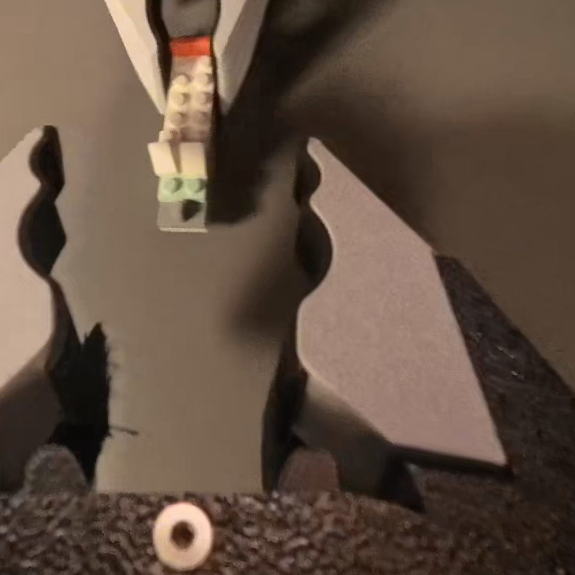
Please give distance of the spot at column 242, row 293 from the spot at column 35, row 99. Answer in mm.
123 millimeters

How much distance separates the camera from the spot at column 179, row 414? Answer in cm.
16.1 centimeters

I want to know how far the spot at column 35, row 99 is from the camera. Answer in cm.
18.6 centimeters

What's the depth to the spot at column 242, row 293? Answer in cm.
16.9 centimeters

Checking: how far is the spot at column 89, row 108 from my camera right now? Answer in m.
0.185 meters

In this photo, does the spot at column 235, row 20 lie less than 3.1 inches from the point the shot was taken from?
no

